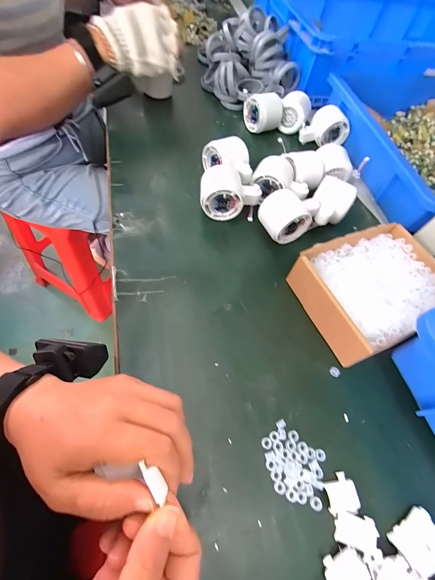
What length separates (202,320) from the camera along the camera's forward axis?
0.314 meters

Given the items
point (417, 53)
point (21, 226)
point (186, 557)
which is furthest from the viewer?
point (21, 226)

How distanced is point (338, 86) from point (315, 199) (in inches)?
12.12

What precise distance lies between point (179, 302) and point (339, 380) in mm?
201

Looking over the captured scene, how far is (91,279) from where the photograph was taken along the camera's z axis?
0.868 m

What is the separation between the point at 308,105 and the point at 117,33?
1.151 ft

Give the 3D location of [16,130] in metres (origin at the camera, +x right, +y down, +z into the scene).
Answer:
(-0.314, -0.247, 0.423)

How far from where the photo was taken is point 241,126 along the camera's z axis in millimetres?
578

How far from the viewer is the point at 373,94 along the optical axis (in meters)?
0.590

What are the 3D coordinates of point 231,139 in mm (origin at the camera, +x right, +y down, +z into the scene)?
(21, -225, 414)

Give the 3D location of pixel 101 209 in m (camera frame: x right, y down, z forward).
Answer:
(-0.260, -0.177, 0.606)

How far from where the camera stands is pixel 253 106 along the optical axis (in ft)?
1.659

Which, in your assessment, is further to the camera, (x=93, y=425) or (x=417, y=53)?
(x=417, y=53)

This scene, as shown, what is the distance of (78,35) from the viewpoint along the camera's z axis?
16.37 inches

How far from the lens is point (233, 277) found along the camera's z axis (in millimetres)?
357

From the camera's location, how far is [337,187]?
394 mm

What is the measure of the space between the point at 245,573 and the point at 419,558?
0.484 ft

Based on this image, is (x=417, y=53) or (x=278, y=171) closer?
(x=278, y=171)

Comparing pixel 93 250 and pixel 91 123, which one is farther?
pixel 93 250

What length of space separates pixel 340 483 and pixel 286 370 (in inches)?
4.31

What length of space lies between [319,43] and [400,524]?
2.341 ft

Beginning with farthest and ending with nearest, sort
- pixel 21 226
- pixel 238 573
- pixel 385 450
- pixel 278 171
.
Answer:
pixel 21 226
pixel 278 171
pixel 385 450
pixel 238 573

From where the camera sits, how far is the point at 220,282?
349 millimetres
